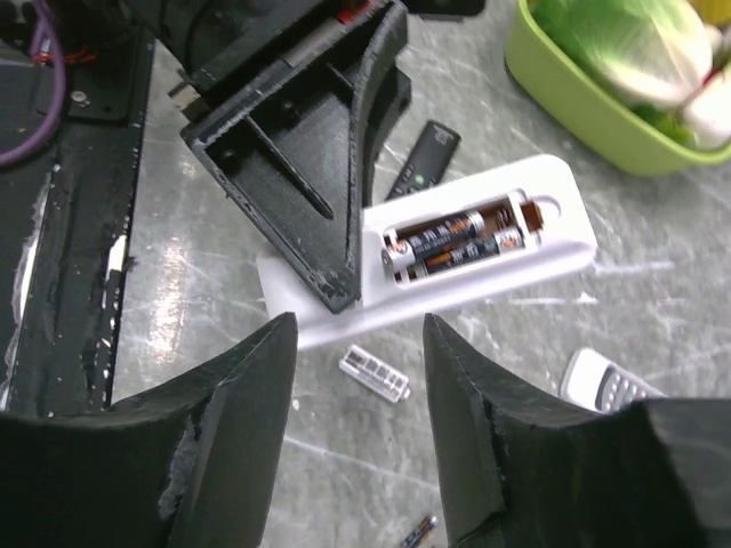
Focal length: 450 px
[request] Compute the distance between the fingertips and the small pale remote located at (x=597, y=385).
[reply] approximately 33.3 centimeters
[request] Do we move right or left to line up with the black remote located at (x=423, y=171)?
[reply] right
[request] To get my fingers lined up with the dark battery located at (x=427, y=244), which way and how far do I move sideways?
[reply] right by 2.5 centimeters
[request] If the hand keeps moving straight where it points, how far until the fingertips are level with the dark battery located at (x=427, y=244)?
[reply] approximately 3.5 centimeters
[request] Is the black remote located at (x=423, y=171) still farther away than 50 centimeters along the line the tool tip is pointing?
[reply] no
